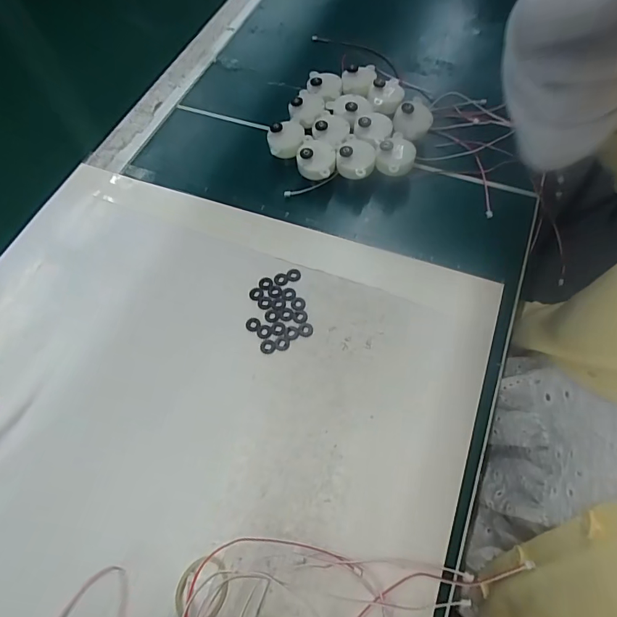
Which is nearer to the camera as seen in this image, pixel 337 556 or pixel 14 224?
pixel 337 556

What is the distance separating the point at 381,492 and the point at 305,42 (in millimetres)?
449

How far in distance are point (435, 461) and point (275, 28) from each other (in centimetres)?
46.8

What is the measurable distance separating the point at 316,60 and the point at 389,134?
0.512 ft

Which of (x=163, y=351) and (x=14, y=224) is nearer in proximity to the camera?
(x=163, y=351)

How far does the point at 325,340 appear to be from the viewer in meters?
0.29

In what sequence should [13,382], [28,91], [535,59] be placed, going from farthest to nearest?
1. [28,91]
2. [13,382]
3. [535,59]

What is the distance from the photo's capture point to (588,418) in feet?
0.71

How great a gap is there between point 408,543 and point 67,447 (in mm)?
218

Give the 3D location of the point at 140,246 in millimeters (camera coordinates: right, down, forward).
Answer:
(-138, -51, 339)

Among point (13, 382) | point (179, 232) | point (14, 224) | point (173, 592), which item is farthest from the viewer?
point (14, 224)

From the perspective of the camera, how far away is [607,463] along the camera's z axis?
0.20 meters

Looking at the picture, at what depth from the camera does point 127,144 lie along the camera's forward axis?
38.8 centimetres

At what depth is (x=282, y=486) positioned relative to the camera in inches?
9.82

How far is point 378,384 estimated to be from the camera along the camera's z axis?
0.895 feet

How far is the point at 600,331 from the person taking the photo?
0.22 metres

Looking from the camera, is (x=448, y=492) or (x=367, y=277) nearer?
(x=448, y=492)

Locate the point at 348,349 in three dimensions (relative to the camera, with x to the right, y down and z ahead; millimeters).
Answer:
(28, 28, 286)

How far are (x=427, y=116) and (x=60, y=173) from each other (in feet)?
2.76

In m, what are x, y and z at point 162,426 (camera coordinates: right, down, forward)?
(-0.096, 0.078, 0.270)

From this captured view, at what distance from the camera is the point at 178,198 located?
0.36 m

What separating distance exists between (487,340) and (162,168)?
30.8cm

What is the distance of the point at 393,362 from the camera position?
27.8 centimetres
